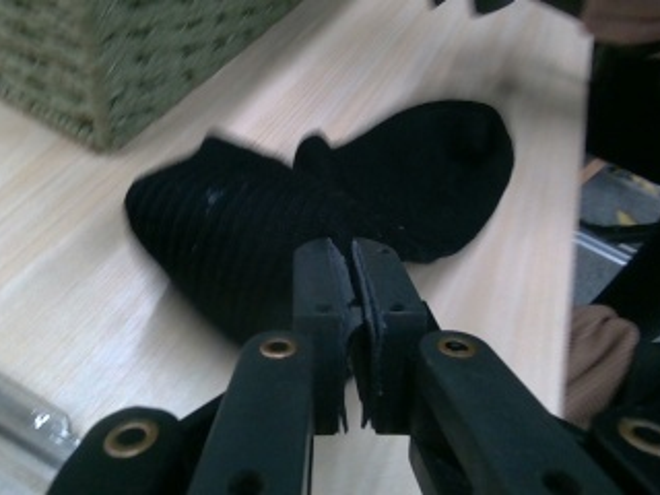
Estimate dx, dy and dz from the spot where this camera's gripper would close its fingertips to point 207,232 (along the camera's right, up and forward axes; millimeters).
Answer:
(-34, 11, 1)

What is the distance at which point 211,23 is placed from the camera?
198 millimetres

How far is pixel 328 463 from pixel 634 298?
1.226 ft

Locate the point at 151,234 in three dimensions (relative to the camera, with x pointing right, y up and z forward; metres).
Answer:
(-0.050, 0.004, 0.121)

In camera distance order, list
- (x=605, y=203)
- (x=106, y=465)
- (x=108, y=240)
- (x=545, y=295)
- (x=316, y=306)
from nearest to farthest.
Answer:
(x=106, y=465) → (x=316, y=306) → (x=108, y=240) → (x=545, y=295) → (x=605, y=203)

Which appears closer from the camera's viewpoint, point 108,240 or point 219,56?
point 108,240

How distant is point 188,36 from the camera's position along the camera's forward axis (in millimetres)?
187

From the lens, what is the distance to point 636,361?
0.264m

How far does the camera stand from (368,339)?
3.19 inches

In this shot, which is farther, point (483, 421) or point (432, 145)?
point (432, 145)

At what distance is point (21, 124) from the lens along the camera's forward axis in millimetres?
172

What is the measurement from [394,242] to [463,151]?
8.3 cm

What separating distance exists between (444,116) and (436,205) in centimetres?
5.1

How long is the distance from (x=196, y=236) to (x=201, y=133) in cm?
9.9

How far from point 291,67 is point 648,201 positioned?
158.5 centimetres

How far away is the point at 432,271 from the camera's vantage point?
0.193 meters

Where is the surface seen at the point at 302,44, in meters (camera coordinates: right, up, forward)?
(-0.017, 0.120, 0.262)

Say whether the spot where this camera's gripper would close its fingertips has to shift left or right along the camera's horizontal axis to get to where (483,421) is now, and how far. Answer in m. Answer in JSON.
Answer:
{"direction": "right", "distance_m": 0.017}

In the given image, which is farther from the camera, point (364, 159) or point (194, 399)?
point (364, 159)

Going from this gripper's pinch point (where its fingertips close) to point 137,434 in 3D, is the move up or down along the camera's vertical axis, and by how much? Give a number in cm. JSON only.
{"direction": "down", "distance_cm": 1.8}

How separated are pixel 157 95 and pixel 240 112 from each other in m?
0.041

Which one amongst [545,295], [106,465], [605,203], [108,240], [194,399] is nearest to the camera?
[106,465]

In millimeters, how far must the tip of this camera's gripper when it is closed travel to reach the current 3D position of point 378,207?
87

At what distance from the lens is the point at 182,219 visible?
0.116m

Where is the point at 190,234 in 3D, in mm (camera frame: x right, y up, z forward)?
(-37, 4, 116)

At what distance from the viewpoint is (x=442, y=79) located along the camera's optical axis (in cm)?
28.6

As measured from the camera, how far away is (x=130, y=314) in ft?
0.468
